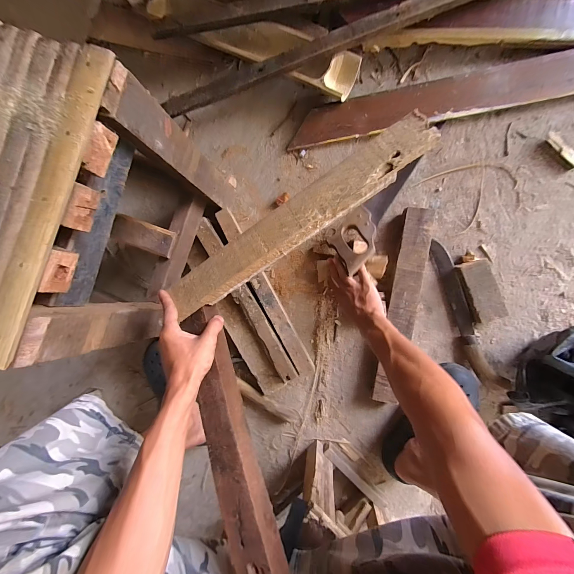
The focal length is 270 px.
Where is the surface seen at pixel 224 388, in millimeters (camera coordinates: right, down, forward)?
(-89, 144, 390)

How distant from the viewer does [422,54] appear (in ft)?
2.074

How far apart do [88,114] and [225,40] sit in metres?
0.568

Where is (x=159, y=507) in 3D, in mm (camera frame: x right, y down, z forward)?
(-137, 238, 294)

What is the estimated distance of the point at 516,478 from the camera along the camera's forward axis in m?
0.238

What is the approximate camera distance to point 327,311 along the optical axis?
65.2 cm

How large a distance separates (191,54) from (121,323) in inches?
27.54

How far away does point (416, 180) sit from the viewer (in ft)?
2.094

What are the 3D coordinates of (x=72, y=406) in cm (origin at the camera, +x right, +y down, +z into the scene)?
(-32.1, 17.9, 41.0)

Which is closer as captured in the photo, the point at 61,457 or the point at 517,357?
the point at 61,457

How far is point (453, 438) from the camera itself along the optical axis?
0.269 metres

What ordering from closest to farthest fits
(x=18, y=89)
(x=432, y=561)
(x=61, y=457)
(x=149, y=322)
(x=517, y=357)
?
(x=432, y=561) → (x=18, y=89) → (x=61, y=457) → (x=149, y=322) → (x=517, y=357)

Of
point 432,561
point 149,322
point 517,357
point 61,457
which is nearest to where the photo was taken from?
point 432,561

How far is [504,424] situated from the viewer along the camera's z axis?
1.325 feet

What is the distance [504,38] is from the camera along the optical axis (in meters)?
0.584

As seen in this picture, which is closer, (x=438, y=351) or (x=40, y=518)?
(x=40, y=518)

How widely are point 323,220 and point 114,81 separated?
0.299 metres

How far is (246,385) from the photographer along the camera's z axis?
64.4 cm

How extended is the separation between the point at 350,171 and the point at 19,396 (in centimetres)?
97.7

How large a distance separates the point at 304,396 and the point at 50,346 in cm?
49.9

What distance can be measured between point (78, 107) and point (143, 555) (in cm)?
47.5

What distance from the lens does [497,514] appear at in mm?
220
